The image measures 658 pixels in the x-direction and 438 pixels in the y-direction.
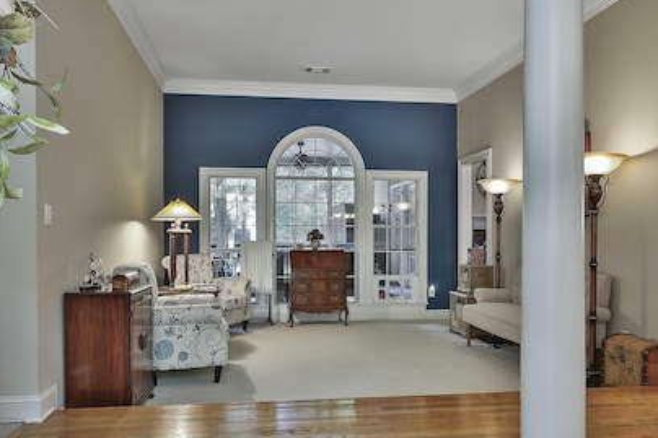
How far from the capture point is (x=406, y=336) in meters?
5.42

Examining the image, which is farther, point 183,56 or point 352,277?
point 352,277

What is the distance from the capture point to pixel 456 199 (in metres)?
6.85

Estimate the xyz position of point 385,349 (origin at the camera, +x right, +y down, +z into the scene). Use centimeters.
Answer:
(56, 132, 479)

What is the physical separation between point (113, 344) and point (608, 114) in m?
4.03

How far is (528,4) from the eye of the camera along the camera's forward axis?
1.94 meters

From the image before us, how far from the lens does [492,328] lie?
173 inches

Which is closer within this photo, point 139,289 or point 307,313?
point 139,289

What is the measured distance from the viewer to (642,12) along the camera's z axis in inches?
145

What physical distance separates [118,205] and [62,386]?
68.2 inches

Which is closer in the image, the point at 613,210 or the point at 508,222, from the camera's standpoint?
the point at 613,210

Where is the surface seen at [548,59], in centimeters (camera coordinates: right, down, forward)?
(81, -59, 186)

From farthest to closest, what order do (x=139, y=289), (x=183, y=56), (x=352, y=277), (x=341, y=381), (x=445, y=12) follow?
(x=352, y=277), (x=183, y=56), (x=445, y=12), (x=341, y=381), (x=139, y=289)

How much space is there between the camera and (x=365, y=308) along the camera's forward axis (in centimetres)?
649

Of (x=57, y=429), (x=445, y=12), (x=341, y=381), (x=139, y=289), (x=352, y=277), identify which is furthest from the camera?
(x=352, y=277)

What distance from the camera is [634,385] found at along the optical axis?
3.21 metres

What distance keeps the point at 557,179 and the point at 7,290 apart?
262cm

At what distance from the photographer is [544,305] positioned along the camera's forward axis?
181 cm

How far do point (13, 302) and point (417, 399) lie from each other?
2277 millimetres

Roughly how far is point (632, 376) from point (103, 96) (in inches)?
168

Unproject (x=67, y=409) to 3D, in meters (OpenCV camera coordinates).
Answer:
(-1.48, 1.08, 2.61)

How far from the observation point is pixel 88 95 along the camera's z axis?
10.8ft

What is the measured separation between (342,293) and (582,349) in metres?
4.35
